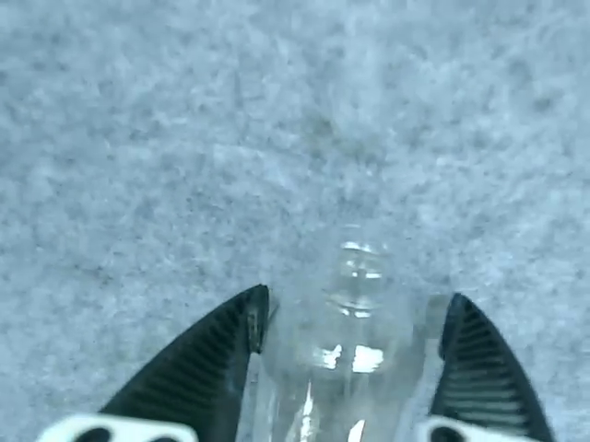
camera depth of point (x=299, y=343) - 0.12 metres
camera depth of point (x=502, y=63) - 0.10 metres
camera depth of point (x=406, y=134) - 0.10 metres
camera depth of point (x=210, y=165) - 0.11 metres
